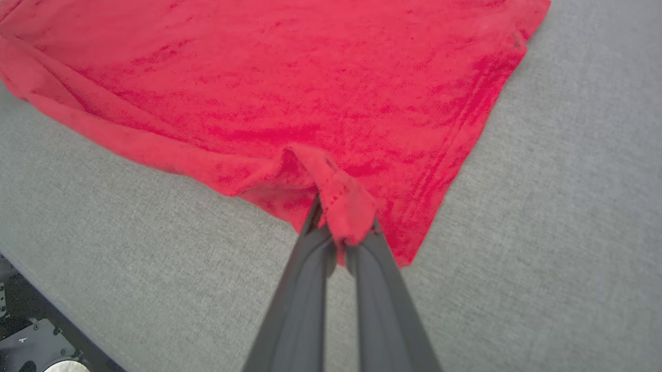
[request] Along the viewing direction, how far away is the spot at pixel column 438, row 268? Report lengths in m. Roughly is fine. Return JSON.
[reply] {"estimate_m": 0.16}
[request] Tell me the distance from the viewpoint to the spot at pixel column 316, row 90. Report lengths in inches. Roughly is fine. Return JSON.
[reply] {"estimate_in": 8}
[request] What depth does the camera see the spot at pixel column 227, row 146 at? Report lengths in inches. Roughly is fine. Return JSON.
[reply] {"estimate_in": 8}
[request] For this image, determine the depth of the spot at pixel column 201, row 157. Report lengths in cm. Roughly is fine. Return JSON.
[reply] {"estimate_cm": 18}
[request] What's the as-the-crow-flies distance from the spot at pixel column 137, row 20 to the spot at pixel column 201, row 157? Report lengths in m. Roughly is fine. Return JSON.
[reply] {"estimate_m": 0.16}
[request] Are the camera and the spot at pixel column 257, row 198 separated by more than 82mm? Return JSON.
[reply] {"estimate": true}
